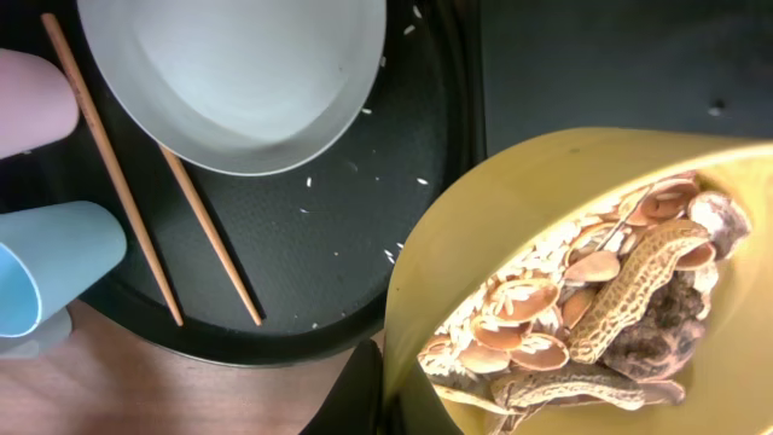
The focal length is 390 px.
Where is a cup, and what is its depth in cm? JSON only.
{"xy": [39, 104], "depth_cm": 24.4}
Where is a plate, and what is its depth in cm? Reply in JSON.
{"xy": [239, 76], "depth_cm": 25.2}
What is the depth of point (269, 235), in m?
0.29
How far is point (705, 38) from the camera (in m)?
0.20
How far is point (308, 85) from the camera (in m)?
0.25
